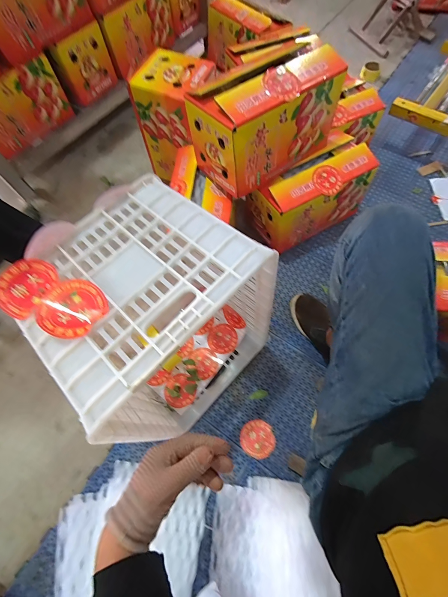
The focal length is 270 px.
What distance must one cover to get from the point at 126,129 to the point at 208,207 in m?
0.828

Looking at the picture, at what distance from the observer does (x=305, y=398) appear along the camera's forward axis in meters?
0.749

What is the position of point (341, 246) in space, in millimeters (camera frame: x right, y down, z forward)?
(208, -92, 486)

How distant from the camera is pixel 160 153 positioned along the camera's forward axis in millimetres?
974

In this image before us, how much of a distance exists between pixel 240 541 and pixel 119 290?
625mm

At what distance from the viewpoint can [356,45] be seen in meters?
1.441

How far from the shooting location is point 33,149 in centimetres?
99.8

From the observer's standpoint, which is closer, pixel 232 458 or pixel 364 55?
pixel 232 458

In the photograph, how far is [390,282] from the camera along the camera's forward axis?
1.305ft

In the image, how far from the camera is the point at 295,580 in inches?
18.21

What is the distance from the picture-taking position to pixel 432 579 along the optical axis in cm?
17.5

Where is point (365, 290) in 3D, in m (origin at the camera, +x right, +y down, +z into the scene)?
(0.211, -0.012, 0.407)

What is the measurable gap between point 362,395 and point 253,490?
42.7 cm

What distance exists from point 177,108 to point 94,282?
652mm

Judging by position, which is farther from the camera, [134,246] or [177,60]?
[177,60]

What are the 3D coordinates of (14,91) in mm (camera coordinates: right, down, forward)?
(-672, -665, 879)

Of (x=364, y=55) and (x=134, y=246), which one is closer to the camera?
(x=134, y=246)

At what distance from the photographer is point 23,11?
2.603ft

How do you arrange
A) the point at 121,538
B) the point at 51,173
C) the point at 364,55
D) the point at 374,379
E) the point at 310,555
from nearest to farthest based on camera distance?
the point at 121,538
the point at 374,379
the point at 310,555
the point at 51,173
the point at 364,55

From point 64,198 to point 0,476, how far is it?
945mm

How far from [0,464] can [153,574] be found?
697mm

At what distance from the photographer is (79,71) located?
0.981 metres

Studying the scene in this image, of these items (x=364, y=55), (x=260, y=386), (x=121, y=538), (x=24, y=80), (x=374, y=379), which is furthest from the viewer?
(x=364, y=55)
